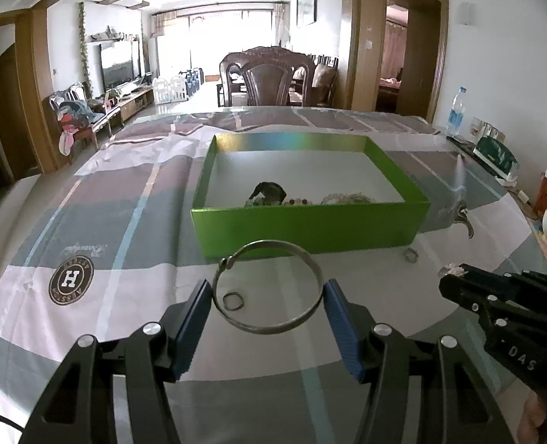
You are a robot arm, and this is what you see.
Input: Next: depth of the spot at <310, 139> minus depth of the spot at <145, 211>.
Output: Looks like 6.3 cm.
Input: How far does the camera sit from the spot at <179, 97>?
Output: Estimated at 405.5 cm.
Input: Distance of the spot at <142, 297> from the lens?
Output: 22.1 cm or so.
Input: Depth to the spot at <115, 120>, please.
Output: Close to 282.8 cm.
